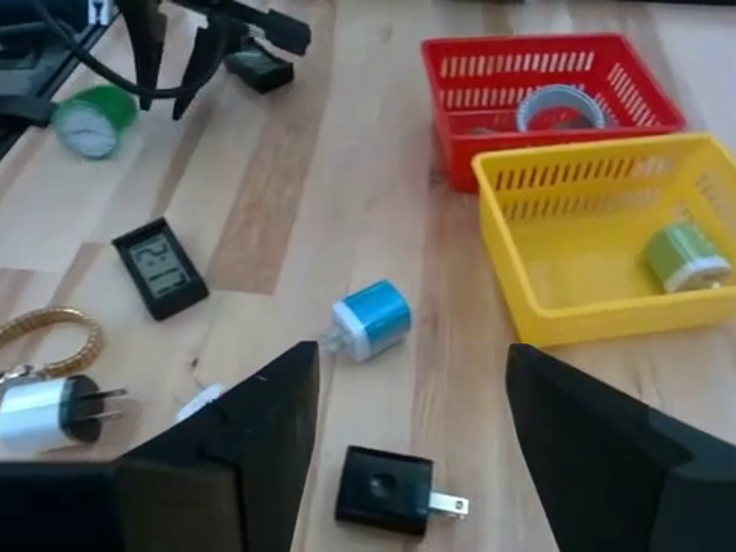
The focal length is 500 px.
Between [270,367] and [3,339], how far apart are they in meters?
0.27

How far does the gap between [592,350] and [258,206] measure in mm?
230

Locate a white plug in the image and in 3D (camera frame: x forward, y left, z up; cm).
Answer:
(45, 413), at (22.8, 15.0, -6.4)

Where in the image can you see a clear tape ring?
(561, 98)

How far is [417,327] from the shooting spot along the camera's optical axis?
0.942 feet

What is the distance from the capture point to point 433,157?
37.3 cm

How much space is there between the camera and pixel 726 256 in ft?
0.94

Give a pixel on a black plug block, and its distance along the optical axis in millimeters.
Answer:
(390, 491), 205 millimeters

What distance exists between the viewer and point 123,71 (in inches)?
17.33

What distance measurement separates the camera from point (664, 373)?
27.0 centimetres

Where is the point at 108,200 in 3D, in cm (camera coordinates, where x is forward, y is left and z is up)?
(34.6, 18.2, 5.3)

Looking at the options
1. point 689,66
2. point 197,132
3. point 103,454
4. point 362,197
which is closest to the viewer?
point 103,454

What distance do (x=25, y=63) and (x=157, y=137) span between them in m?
0.17

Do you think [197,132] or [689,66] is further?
[689,66]

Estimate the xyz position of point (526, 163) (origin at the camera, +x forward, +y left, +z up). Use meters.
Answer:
(0.292, -0.093, 0.066)

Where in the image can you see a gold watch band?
(29, 345)

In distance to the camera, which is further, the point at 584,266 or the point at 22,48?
the point at 22,48

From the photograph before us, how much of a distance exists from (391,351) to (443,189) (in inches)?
5.30

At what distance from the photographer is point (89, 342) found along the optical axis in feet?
0.89

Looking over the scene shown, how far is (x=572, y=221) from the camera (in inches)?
12.90

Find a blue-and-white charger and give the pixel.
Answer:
[373,319]

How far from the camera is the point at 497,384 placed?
26.7 centimetres
